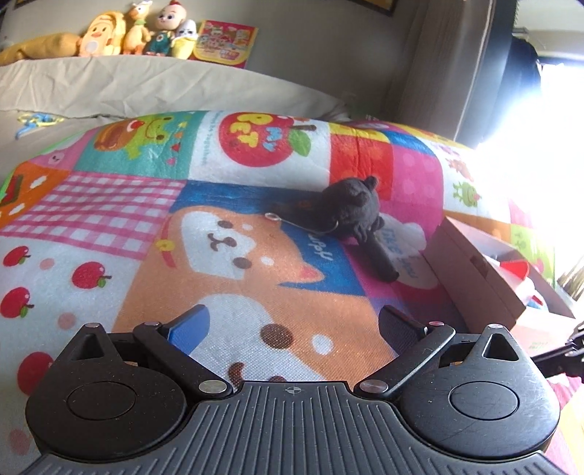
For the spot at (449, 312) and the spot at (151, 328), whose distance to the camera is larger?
The spot at (449, 312).
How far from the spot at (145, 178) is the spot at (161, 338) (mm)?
320 mm.
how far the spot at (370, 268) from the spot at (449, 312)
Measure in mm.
105 mm.
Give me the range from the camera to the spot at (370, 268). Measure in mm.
293 mm.
